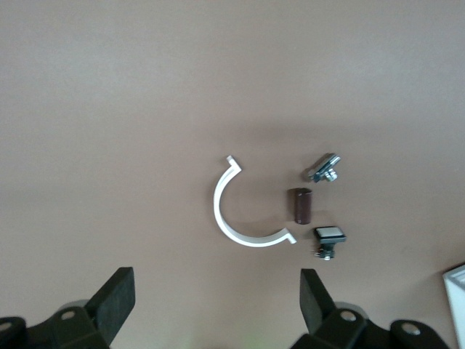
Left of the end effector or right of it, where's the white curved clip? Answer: Right.
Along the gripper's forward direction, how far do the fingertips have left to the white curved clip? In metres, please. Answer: 0.348 m.
